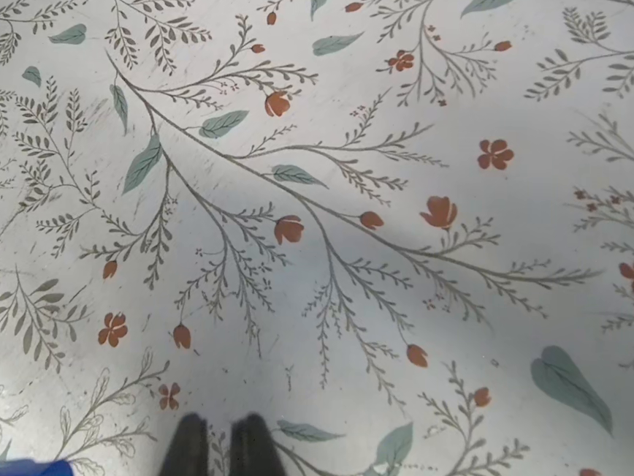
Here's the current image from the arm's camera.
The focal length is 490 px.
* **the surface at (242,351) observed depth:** 24.4 centimeters
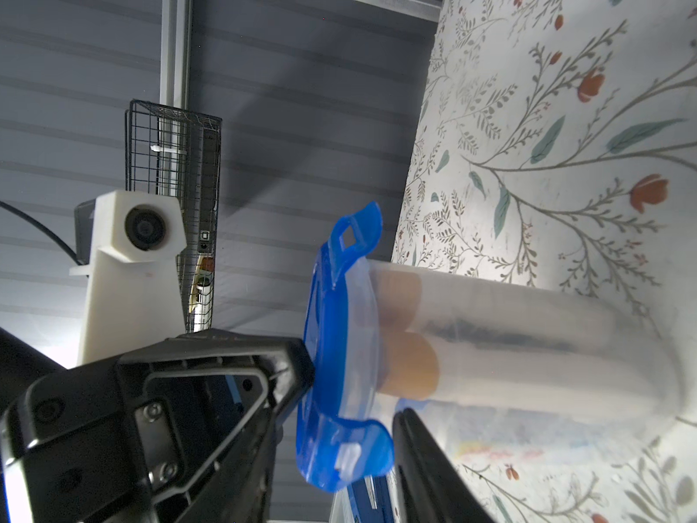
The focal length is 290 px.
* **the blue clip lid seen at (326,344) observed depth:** 9.6 centimeters
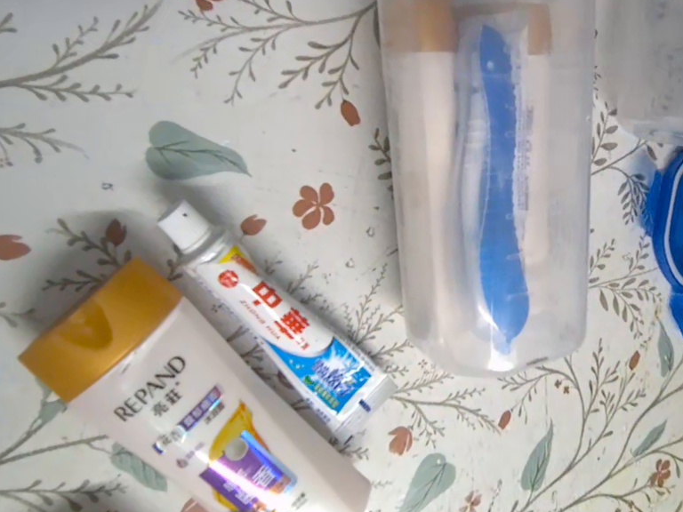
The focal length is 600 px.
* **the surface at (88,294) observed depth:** 20.9 centimeters
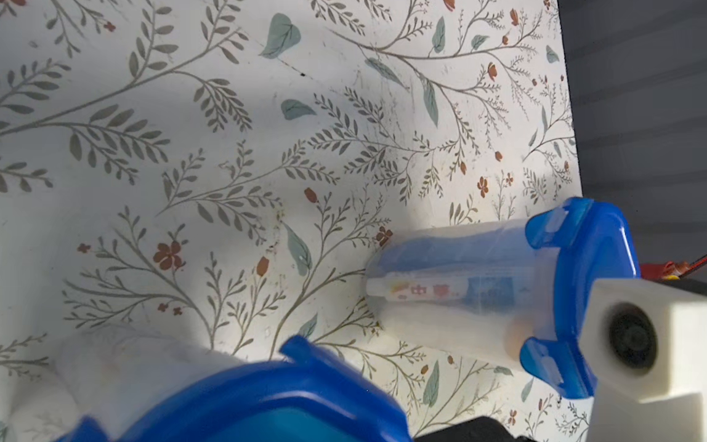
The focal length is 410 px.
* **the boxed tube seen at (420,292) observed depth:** 24.0 centimeters
